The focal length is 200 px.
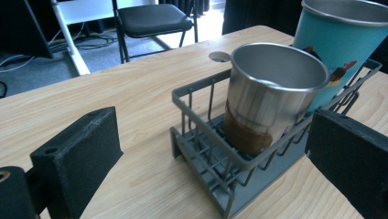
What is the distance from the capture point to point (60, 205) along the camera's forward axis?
6.0cm

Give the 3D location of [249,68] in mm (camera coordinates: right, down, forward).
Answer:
(56, -43, 202)

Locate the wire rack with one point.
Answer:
(219, 164)

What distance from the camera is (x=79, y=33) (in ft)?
5.807

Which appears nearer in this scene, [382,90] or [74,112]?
[74,112]

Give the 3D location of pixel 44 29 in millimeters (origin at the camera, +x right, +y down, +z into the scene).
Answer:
(-1168, -627, 1536)

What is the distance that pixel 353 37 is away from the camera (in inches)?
6.71

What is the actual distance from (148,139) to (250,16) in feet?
4.765

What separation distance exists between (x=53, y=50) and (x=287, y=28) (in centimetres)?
182.4

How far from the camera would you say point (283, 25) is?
141.9cm

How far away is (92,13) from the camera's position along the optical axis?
59.23 inches

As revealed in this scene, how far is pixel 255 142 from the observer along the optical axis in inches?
7.11

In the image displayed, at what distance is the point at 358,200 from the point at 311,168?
0.196 metres

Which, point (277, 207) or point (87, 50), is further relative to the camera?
point (87, 50)

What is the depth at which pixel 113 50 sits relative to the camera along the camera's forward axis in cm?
170.7

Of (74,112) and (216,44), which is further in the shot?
(216,44)

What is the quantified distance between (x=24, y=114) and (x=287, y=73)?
0.358 m

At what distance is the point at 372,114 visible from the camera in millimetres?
319
